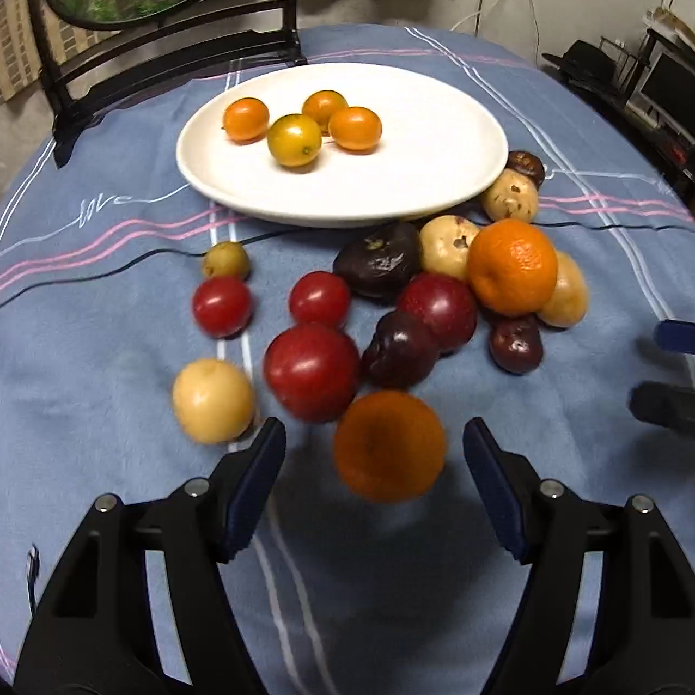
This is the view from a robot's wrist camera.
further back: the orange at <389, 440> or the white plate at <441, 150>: white plate
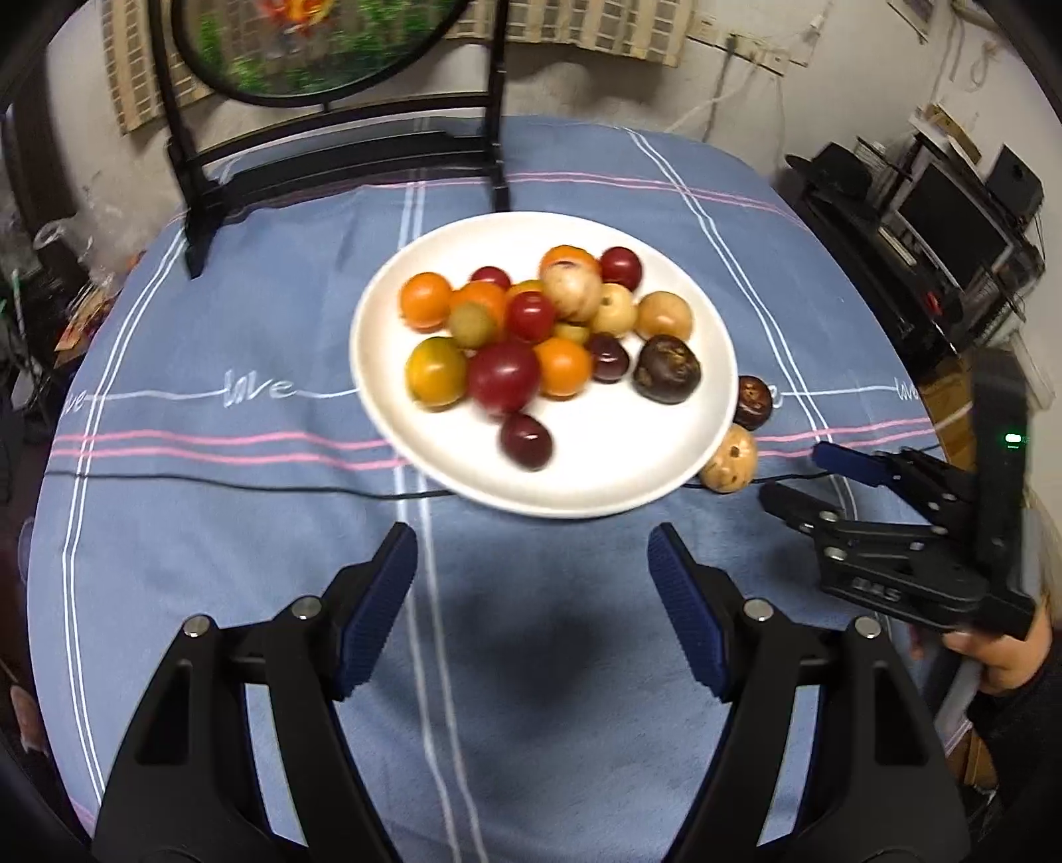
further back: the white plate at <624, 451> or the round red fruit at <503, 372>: white plate
